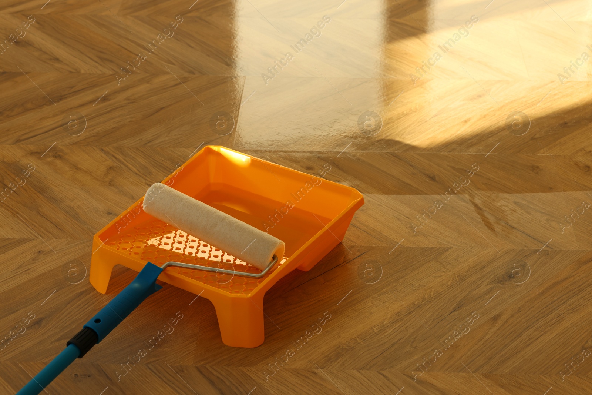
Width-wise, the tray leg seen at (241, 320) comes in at 0.06 metres.
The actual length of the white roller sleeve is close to 0.22 metres.
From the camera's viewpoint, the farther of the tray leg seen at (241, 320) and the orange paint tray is the orange paint tray.
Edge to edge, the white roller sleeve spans 0.05 metres.
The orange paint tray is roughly 0.31 metres across.
